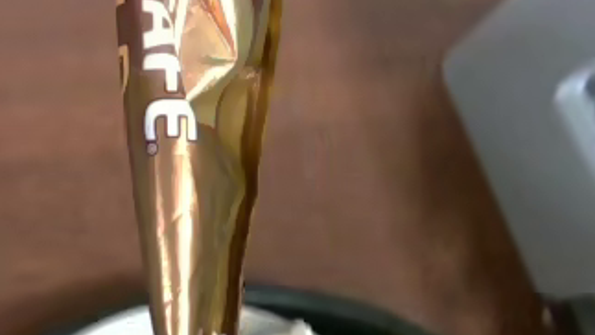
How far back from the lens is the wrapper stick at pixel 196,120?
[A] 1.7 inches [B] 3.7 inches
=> [B]
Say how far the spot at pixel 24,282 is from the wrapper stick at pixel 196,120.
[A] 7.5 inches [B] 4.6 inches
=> [A]
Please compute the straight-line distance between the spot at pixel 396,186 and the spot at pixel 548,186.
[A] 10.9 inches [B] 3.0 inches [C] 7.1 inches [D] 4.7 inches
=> [B]
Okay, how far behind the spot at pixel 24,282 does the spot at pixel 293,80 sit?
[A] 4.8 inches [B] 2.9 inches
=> [A]
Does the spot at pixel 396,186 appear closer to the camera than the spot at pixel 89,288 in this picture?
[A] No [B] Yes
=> [A]
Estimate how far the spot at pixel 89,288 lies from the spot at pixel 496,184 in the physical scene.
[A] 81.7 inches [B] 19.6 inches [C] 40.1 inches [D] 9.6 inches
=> [D]
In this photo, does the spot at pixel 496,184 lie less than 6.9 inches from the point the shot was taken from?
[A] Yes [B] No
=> [B]
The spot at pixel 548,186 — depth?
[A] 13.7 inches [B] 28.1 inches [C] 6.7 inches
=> [A]
